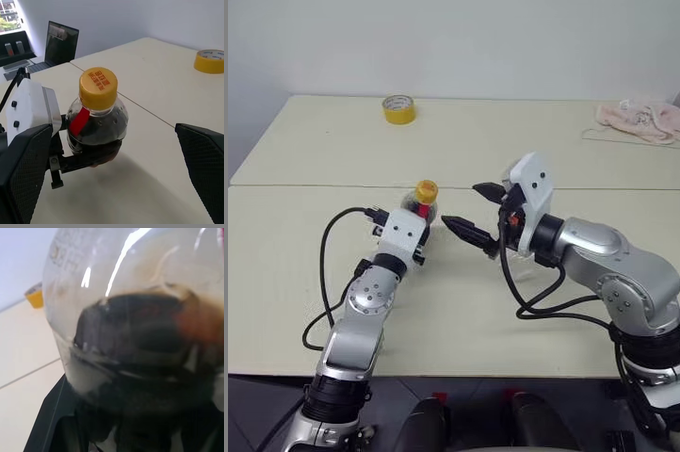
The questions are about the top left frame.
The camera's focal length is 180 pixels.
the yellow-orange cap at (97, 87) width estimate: 26 mm
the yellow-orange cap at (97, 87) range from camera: 124 mm
